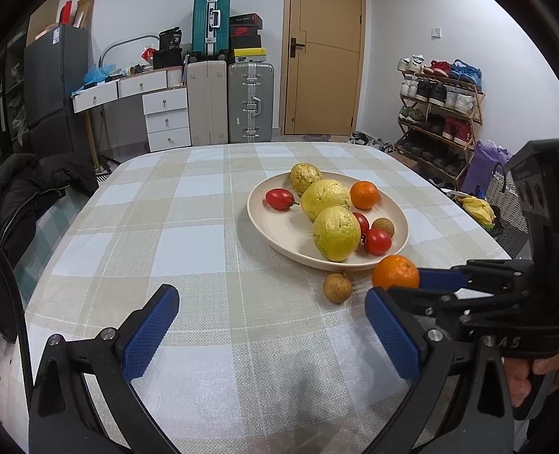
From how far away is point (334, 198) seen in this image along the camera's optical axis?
0.913 ft

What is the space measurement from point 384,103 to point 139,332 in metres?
2.909

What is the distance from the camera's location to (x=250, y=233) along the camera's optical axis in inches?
11.80

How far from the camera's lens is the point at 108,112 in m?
1.581

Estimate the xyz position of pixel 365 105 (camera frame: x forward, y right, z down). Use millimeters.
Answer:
(2511, 1169, -1609)

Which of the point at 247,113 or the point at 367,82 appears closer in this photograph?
the point at 247,113

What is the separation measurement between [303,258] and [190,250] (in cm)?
14.1

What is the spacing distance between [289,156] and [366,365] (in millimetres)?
480

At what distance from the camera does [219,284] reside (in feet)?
0.753

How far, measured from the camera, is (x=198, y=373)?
0.491ft

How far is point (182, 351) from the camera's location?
0.535 feet

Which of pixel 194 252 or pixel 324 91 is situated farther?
pixel 324 91

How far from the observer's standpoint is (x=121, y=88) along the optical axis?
3.923 ft

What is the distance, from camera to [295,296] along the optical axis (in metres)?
0.225

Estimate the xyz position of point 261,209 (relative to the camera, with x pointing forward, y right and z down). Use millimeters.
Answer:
(329, -27, -27)

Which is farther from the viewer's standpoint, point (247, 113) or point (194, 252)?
point (247, 113)

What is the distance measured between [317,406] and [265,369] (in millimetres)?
56

